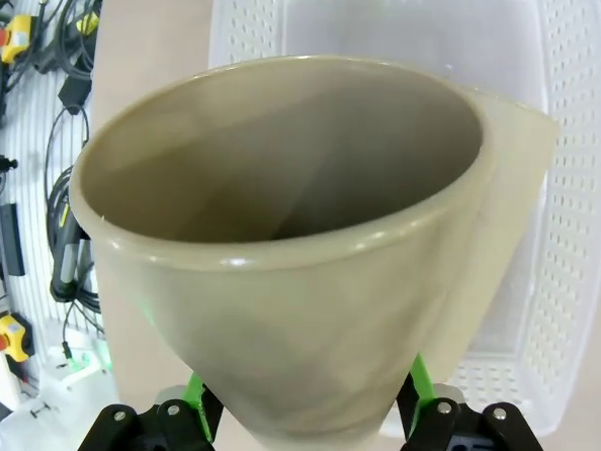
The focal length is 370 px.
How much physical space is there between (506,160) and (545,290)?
11.8 centimetres

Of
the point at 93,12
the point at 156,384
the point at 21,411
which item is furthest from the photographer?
the point at 93,12

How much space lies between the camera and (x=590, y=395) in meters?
0.205

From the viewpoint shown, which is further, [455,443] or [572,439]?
[572,439]

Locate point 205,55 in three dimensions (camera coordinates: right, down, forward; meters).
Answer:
(-0.075, -0.137, 0.267)

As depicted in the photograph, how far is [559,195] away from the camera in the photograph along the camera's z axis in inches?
7.47

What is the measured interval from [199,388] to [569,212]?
209mm

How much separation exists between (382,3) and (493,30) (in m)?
0.079

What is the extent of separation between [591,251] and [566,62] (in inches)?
4.56

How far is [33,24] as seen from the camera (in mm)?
478

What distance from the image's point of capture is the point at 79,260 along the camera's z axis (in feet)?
1.730

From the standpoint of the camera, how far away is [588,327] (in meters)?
0.141

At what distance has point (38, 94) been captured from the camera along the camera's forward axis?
52.7cm

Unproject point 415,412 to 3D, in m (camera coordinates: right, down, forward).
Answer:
(0.035, 0.056, 0.098)

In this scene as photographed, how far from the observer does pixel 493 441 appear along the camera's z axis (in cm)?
8.0

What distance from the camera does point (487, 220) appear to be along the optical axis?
145 millimetres

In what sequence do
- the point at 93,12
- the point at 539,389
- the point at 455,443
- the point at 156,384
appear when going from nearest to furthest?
the point at 455,443 → the point at 539,389 → the point at 156,384 → the point at 93,12

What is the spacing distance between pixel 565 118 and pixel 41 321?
85.4cm

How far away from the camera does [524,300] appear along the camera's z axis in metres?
0.219

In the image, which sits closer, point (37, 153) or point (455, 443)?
point (455, 443)

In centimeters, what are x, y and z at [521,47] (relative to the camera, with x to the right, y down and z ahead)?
(14.9, -12.4, 19.7)

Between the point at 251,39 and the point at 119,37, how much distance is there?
17.6cm

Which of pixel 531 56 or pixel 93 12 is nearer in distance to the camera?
pixel 531 56
